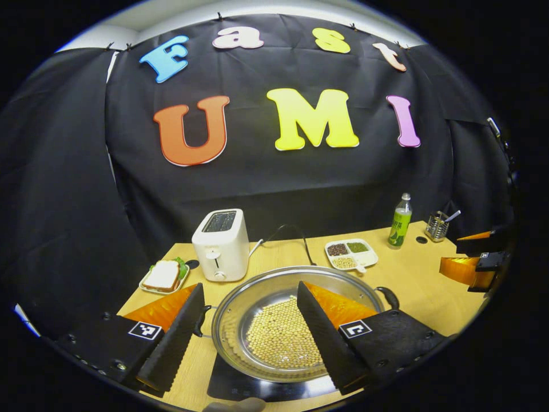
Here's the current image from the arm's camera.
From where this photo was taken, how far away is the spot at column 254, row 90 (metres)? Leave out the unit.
0.535
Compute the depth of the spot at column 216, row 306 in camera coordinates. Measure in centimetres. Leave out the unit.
34.1
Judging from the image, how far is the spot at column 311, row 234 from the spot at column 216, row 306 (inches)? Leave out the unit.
18.8
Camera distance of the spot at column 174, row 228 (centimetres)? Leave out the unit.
66.1
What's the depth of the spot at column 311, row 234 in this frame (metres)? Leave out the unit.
0.709
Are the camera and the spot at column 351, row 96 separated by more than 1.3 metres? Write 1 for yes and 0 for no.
0
